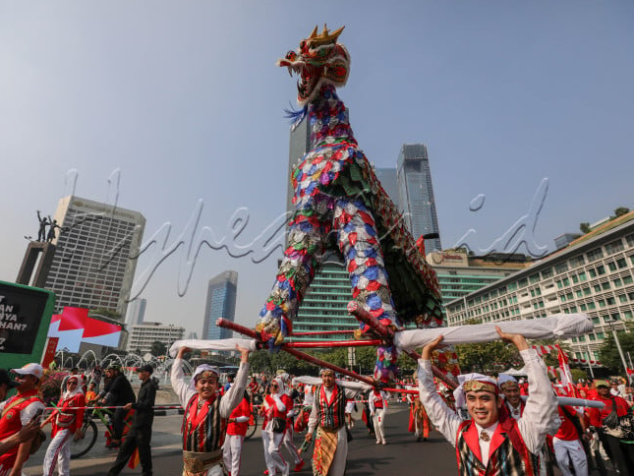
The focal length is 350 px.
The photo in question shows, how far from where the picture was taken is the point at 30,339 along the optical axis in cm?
891

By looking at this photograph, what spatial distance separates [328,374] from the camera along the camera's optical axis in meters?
5.78

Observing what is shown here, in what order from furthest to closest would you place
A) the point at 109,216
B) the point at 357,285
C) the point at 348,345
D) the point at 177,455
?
1. the point at 109,216
2. the point at 177,455
3. the point at 357,285
4. the point at 348,345

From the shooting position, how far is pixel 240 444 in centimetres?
577

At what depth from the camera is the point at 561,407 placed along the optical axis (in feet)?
17.8

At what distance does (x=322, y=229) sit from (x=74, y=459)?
7796 millimetres

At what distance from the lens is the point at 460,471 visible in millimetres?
2329

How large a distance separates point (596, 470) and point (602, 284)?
41.2 metres

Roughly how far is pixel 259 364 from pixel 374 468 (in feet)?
178

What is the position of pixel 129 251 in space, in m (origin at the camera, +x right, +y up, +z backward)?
(-37.12, -2.58, -68.01)

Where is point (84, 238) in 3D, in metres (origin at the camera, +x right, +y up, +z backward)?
(-47.53, -0.06, -69.84)

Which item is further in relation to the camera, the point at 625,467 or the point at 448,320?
the point at 448,320

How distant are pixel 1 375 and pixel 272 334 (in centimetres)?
247

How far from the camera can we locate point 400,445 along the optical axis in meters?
10.1

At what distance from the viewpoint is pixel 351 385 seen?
5.03 metres

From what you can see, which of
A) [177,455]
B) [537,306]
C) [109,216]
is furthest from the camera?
[109,216]

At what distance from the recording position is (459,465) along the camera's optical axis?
2.34 meters

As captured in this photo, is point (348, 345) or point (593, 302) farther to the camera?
point (593, 302)

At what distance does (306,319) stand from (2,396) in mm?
65056

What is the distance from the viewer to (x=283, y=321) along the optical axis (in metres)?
3.00

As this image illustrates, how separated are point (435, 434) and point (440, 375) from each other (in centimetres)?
1133

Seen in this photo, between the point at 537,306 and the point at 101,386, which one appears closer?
the point at 101,386

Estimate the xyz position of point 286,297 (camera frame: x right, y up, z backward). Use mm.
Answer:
(-277, -533, -3159)
